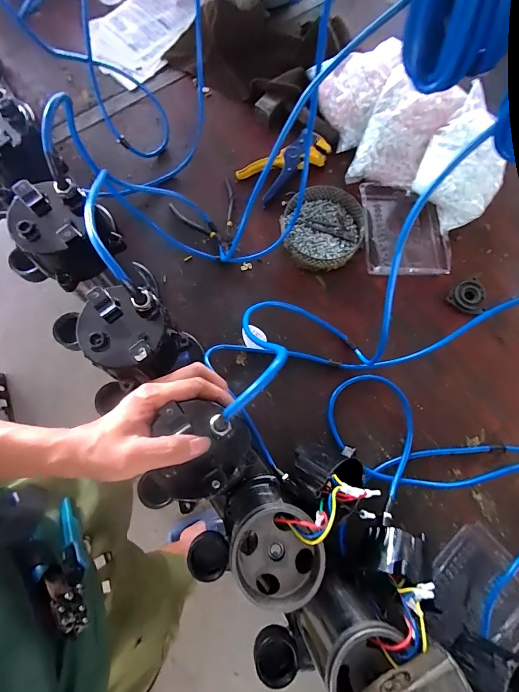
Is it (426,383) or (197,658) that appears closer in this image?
(426,383)

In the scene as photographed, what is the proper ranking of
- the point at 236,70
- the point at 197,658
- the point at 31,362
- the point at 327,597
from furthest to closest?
the point at 31,362 → the point at 197,658 → the point at 236,70 → the point at 327,597

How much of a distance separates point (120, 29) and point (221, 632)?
1.787 metres

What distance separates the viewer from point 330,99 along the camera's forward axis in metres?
0.632

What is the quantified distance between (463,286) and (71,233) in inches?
23.48

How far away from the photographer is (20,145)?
1.246 feet

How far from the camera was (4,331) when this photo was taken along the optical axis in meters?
1.754

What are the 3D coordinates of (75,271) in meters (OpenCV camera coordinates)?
(-0.209, -0.084, 0.388)

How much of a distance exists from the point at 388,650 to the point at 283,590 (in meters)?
0.108

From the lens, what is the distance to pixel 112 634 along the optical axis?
0.421 metres

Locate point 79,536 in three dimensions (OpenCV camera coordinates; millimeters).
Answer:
(-226, 238, 430)

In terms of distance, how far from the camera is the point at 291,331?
569 mm

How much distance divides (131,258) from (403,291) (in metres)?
0.460

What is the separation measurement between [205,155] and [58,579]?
67.8 cm

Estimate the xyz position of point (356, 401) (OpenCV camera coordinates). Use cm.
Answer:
(15.5, 8.9, 54.8)

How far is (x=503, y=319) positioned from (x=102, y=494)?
71.1 cm

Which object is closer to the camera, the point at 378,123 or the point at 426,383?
the point at 426,383

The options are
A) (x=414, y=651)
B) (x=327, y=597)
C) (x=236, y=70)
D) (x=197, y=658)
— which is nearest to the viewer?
(x=414, y=651)

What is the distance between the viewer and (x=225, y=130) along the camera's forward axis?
66.0cm

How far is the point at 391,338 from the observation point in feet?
1.874

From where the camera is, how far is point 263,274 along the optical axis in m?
0.606

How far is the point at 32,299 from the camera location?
1.767m

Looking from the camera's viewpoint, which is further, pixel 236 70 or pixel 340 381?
pixel 236 70
